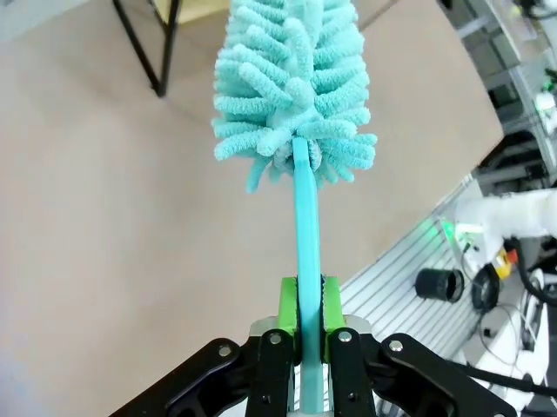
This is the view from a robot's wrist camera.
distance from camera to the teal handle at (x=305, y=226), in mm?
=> Approximately 126 mm.
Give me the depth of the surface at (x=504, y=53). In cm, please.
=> Approximately 211 cm.
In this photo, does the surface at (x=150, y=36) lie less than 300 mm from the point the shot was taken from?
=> No.
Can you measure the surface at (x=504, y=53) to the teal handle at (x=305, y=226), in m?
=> Approximately 3.22 m.
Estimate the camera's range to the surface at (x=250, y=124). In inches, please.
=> Approximately 5 in.
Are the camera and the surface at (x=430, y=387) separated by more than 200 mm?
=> No.
